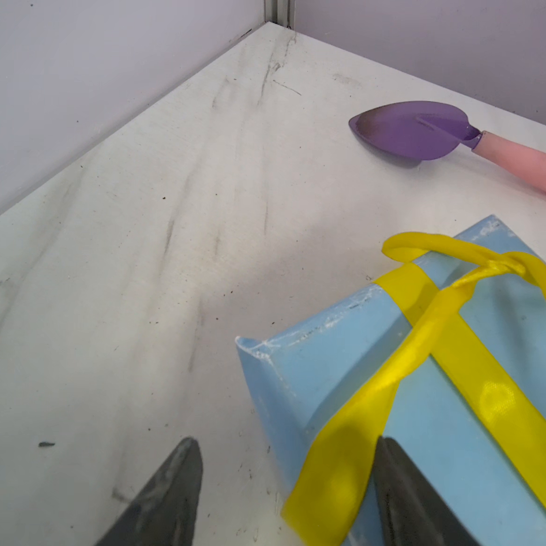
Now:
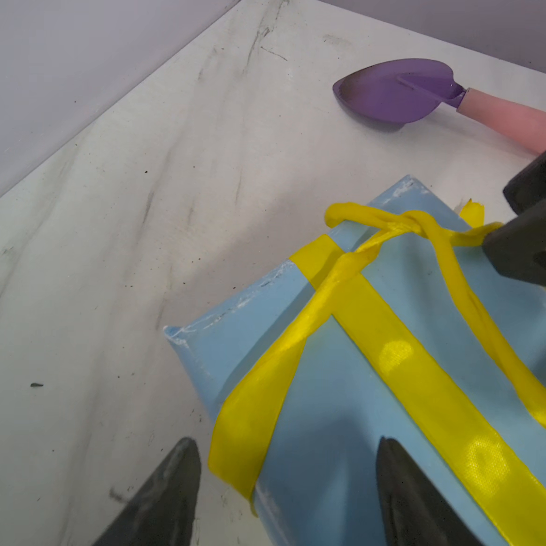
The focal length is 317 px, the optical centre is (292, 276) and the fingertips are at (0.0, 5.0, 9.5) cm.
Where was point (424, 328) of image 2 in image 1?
[524, 376]
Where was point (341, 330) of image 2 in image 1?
[437, 368]
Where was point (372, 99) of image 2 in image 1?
[393, 136]
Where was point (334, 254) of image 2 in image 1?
[429, 285]
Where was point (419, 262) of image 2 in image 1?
[511, 305]
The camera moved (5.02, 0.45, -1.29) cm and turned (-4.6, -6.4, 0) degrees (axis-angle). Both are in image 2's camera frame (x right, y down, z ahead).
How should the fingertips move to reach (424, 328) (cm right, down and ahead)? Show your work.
Same point in image 1: (524, 376)
Lens distortion: small
Without the rotation = (524, 376) rotated by (4.6, 6.4, 0) degrees = (577, 357)
Parallax in x = 577 - 424 = 153 px
Pixels from centre = 577 - 292 = 285 px
Depth = (focal length * move right - pixels from centre * move ahead) / parallax = (317 * 5.02 - 285 * (-1.29)) / 153 = (1591.34 - (-367.65)) / 153 = 1958.99 / 153 = 12.8 cm
Right of the camera = (x - centre x) * depth / focal length = (424 - 292) * 12.8 / 317 = 5.3 cm
Down from the camera = (y - centre y) * depth / focal length = (328 - 276) * 12.8 / 317 = 2.1 cm
Offset = (right, down, depth) - fingertips = (5.3, 2.1, 12.8) - (0.0, 5.0, 9.5) = (5.3, -2.9, 3.3) cm
Between the fingers? no
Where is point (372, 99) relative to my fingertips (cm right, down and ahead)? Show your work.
Same point in image 1: (393, 136)
Lens distortion: small
Without the rotation = (393, 136) rotated by (4.6, 6.4, 0) degrees = (439, 97)
Parallax in x = 439 - 372 = 67 px
Pixels from centre = 439 - 292 = 147 px
Depth = (focal length * move right - pixels from centre * move ahead) / parallax = (317 * 5.02 - 147 * (-1.29)) / 67 = (1591.34 - (-189.63)) / 67 = 1780.97 / 67 = 26.6 cm
Right of the camera ≈ 6.7 cm
Down from the camera ≈ -13.9 cm
Offset = (right, down, depth) - fingertips = (6.7, -13.9, 26.6) - (0.0, 5.0, 9.5) = (6.7, -18.9, 17.1) cm
Between the fingers? no
